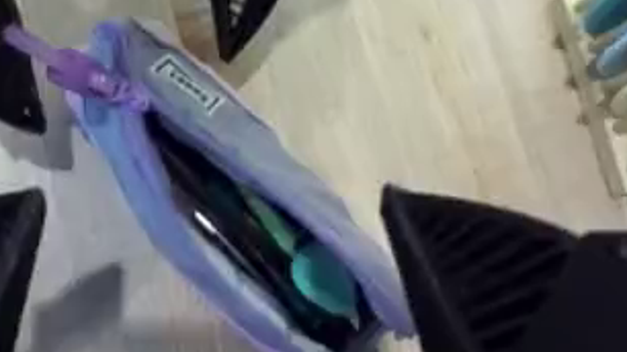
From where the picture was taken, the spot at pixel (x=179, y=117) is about 14 inches away.
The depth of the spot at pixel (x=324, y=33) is 18 inches.
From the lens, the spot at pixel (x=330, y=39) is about 18 inches away.
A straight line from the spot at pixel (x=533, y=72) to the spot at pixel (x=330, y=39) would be 5 inches long.
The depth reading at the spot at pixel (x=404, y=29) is 18 inches.
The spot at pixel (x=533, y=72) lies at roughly 19 inches from the camera.
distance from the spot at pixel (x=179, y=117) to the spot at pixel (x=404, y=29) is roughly 7 inches
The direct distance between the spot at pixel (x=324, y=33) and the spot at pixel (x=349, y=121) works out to 2 inches.
